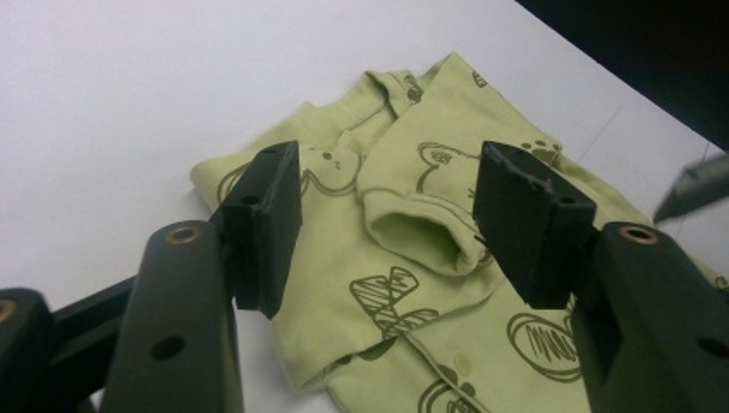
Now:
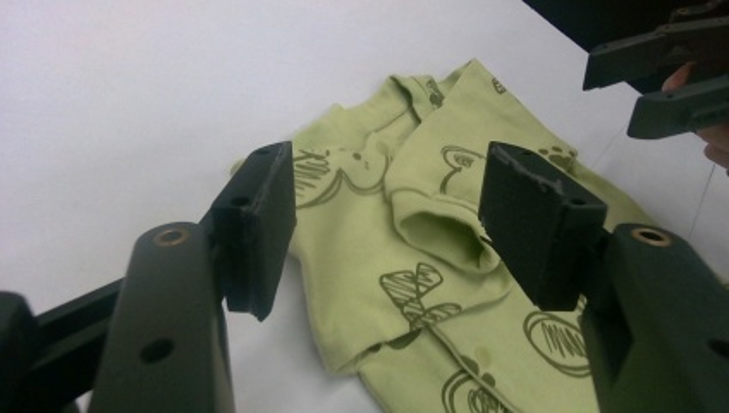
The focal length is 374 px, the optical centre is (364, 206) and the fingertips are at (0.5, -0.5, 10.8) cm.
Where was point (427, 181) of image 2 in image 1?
[402, 180]
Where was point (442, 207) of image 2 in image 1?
[417, 207]
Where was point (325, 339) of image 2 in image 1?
[288, 353]
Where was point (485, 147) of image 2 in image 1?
[476, 145]
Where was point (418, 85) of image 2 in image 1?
[395, 80]
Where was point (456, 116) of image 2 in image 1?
[435, 111]
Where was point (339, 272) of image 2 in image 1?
[305, 280]
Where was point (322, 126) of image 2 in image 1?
[291, 125]
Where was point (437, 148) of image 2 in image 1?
[413, 145]
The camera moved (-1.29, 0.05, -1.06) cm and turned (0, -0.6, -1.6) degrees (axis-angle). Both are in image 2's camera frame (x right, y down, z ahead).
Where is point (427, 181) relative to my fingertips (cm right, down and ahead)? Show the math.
Same point in image 1: (402, 180)
Lens distortion: small
With the camera's turn undone = (402, 180) rotated by (0, 0.6, 1.6) degrees = (407, 181)
Shift in x = 407 − 427 = -20 px
Pixels from centre = 407 − 364 = 43 px
Depth = (focal length × move right − pixels from centre × move ahead) / shift = (374 × (-1.29) − 43 × (-1.06)) / (-20) = (-482.46 − (-45.58)) / (-20) = -436.88 / (-20) = 21.8 cm
Right of the camera = (x − centre x) × depth / focal length = (427 − 364) × 21.8 / 374 = 3.7 cm
Down from the camera = (y − centre y) × depth / focal length = (181 − 206) × 21.8 / 374 = -1.5 cm
From the fingertips = (right, down, depth) − fingertips = (3.7, -1.5, 21.8) − (0.5, -0.5, 10.8) = (3.2, -1.0, 11.0) cm
Between the fingers? no
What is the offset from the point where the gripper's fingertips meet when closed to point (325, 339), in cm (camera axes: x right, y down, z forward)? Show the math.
Same point in image 1: (288, 353)
Lens distortion: small
With the camera's turn undone = (288, 353) rotated by (0, 0.6, 1.6) degrees = (288, 351)
Shift in x = 288 − 325 = -37 px
Pixels from centre = 288 − 364 = -76 px
Depth = (focal length × move right − pixels from centre × move ahead) / shift = (374 × (-1.29) − (-76) × (-1.06)) / (-37) = (-482.46 − 80.56) / (-37) = -563.02 / (-37) = 15.2 cm
Right of the camera = (x − centre x) × depth / focal length = (325 − 364) × 15.2 / 374 = -1.6 cm
Down from the camera = (y − centre y) × depth / focal length = (339 − 206) × 15.2 / 374 = 5.4 cm
From the fingertips = (right, down, depth) − fingertips = (-1.6, 5.4, 15.2) − (0.5, -0.5, 10.8) = (-2.1, 5.9, 4.4) cm
Between the fingers? no
